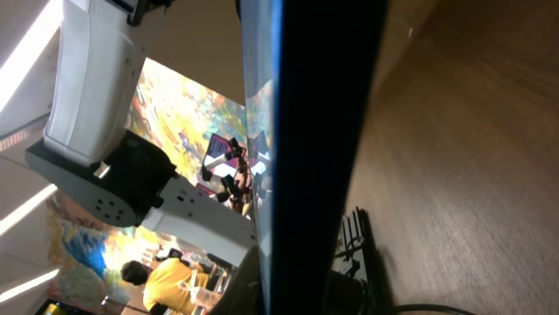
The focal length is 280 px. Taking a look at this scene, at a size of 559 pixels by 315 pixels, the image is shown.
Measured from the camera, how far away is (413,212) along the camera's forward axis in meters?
0.45

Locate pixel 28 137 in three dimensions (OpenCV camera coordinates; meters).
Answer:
(-2.267, -0.176, 2.558)

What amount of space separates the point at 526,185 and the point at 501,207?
0.111 feet

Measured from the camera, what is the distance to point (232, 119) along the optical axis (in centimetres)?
267.3

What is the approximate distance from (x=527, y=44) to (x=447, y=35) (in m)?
0.22

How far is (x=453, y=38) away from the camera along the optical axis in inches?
21.59

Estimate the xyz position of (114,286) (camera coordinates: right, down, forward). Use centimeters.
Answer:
(-200.0, 158.9, 346.0)

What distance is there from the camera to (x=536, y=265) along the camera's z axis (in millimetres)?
262

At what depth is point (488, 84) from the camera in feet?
1.35

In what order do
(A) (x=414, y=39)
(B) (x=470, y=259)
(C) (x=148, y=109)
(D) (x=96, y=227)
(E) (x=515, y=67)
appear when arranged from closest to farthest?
(B) (x=470, y=259) → (E) (x=515, y=67) → (A) (x=414, y=39) → (C) (x=148, y=109) → (D) (x=96, y=227)

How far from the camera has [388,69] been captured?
0.80 m

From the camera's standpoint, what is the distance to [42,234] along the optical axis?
323.8cm

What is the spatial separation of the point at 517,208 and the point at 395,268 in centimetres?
19.5

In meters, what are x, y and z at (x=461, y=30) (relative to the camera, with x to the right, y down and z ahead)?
(0.351, -0.242, 0.536)

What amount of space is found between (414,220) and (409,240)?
32mm

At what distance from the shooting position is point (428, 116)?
52.1 centimetres

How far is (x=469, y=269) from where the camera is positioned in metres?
0.32

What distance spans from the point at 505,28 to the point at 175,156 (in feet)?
9.15

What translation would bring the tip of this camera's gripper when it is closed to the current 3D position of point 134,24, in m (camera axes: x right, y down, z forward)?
(-0.107, -0.135, 0.117)

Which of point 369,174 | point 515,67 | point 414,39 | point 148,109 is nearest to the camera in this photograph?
point 515,67

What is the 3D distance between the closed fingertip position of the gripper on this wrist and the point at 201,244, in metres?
0.30

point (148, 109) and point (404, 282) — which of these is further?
point (148, 109)

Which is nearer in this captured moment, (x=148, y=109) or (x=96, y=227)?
(x=148, y=109)

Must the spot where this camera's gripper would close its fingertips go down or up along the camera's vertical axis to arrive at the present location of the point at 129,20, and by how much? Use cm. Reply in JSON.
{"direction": "up", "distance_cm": 13.6}

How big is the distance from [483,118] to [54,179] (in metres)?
0.54

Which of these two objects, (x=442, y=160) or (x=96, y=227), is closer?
(x=442, y=160)

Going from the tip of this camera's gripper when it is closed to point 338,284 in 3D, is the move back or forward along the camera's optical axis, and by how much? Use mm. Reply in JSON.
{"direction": "back", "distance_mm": 21}
